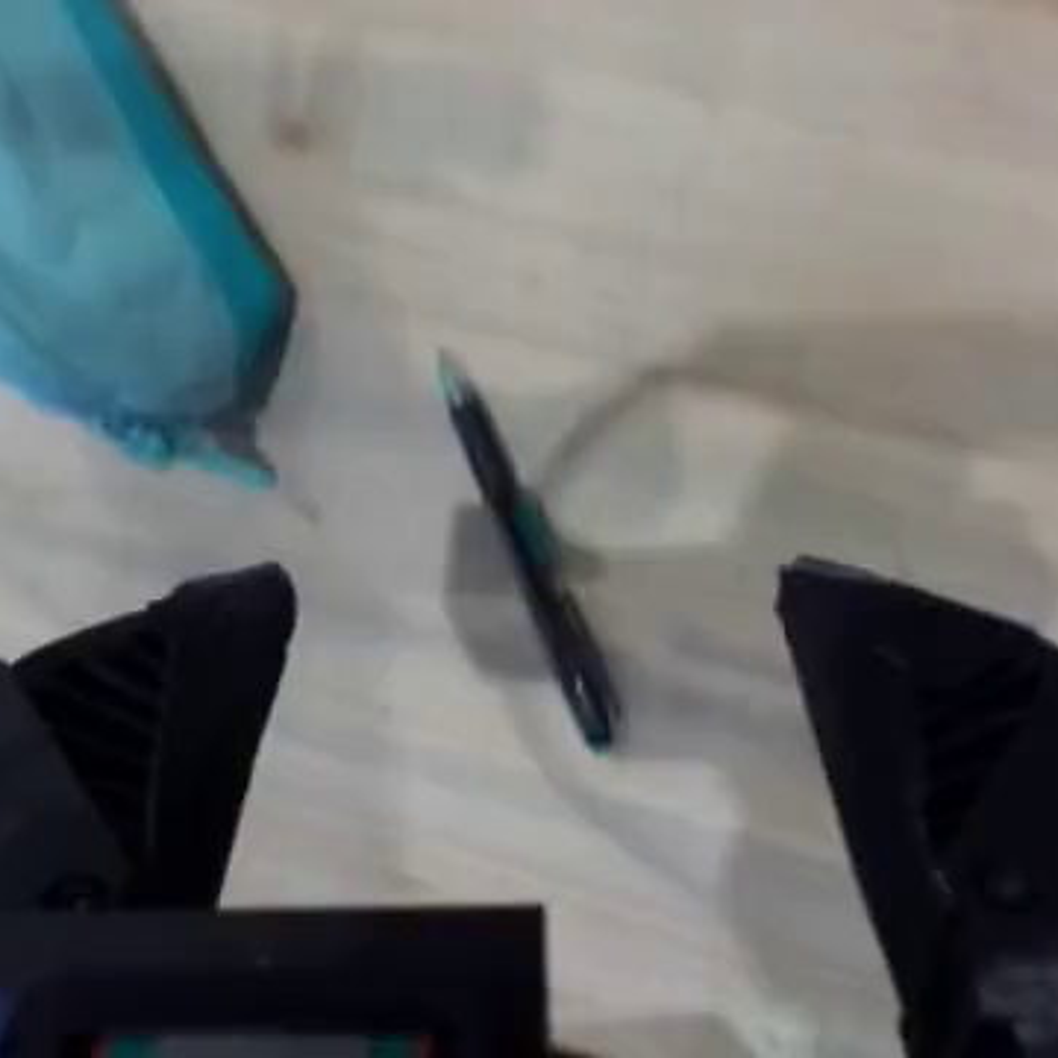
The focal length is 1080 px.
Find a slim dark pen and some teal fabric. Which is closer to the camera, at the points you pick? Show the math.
Slim dark pen: pixel (577, 656), depth: about 36.0 cm
Teal fabric: pixel (66, 236), depth: about 30.4 cm
Comparison: 30.4 < 36.0
Closer: teal fabric
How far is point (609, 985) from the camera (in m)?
0.381
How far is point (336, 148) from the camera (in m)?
0.360
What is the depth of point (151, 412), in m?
0.314
